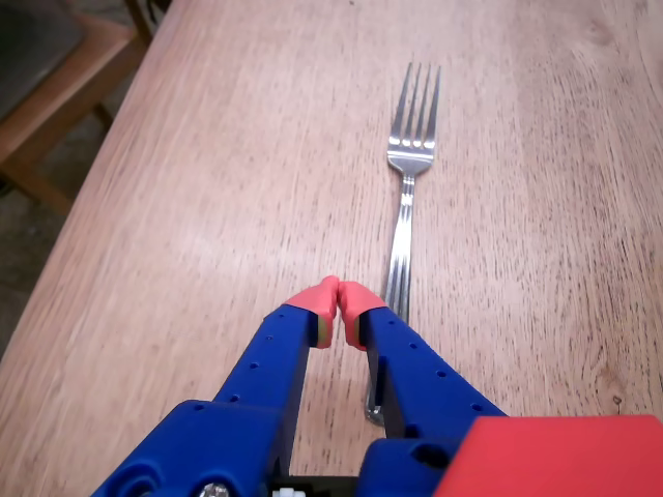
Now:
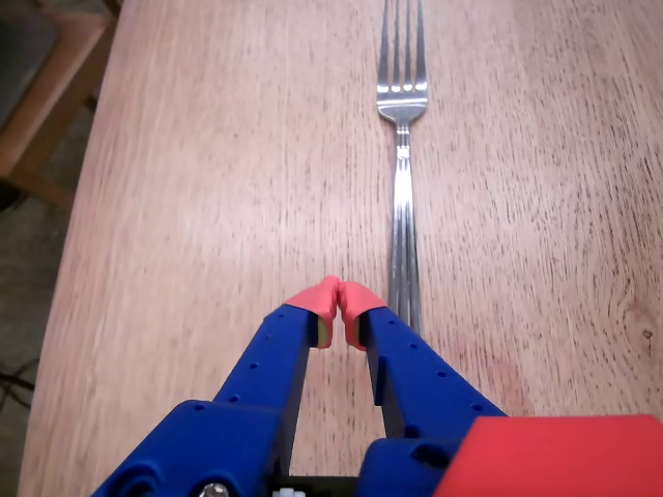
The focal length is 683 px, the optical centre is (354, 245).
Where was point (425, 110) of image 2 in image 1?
moved
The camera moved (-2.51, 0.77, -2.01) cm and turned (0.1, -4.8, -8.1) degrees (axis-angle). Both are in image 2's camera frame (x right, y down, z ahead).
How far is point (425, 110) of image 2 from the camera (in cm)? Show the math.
Match in image 1: it moved, so can't triangulate
Depth ≈ 34.2 cm
